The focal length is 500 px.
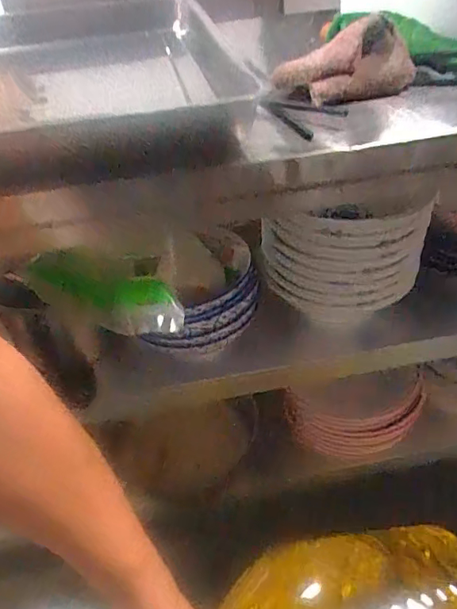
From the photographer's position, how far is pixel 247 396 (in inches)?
28.77

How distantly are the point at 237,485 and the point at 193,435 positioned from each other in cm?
14.7

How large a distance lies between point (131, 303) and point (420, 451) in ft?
2.554

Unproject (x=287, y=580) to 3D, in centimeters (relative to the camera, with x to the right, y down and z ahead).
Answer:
(7.5, 35.2, 61.9)

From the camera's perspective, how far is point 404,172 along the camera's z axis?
1.558ft

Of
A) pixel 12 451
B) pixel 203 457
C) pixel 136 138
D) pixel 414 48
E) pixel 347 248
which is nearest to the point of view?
pixel 12 451

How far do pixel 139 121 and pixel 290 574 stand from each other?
21.93 inches

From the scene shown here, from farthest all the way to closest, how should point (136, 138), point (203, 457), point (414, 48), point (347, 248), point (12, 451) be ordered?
point (203, 457) → point (347, 248) → point (414, 48) → point (136, 138) → point (12, 451)

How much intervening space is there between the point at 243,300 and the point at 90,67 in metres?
0.470

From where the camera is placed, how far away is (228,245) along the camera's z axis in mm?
673

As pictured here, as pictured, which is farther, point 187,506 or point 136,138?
point 187,506

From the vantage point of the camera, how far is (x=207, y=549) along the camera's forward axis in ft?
2.799

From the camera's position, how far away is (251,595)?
0.616m

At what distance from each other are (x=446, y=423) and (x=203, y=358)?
53.1 cm

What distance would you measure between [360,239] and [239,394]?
283 mm

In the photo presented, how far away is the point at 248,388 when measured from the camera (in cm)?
72.0

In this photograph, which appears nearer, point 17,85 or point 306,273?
point 306,273

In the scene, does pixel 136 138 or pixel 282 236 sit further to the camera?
pixel 282 236

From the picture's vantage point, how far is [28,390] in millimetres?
316

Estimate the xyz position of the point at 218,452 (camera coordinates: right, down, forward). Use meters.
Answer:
(-0.016, 0.240, 0.797)

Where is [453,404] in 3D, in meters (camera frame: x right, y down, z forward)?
(0.414, 0.184, 0.910)

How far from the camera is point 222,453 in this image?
2.624 feet

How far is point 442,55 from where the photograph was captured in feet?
1.834
